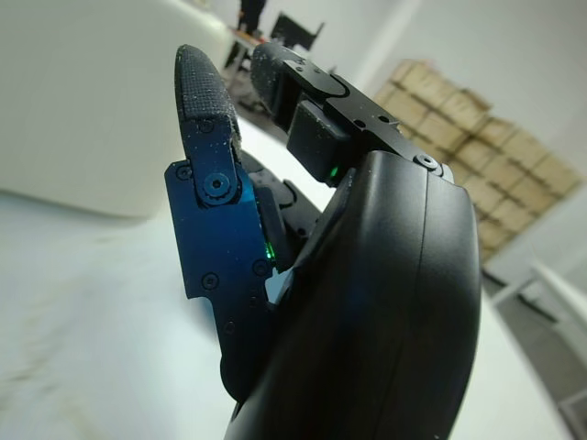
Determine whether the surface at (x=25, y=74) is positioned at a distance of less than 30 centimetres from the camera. Yes.
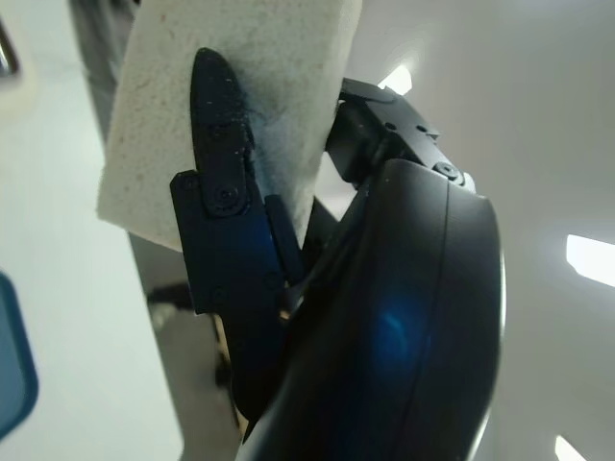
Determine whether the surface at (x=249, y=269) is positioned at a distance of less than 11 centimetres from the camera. Yes.
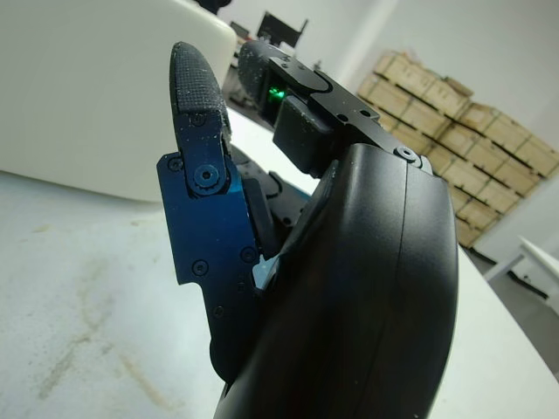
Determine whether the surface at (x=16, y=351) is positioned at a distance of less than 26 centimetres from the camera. Yes.
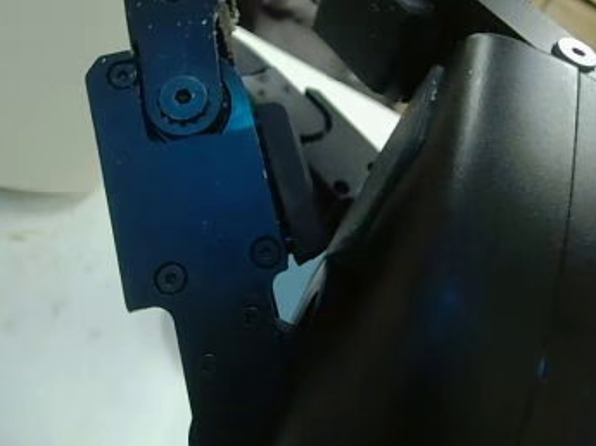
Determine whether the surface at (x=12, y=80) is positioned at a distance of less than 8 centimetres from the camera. No.
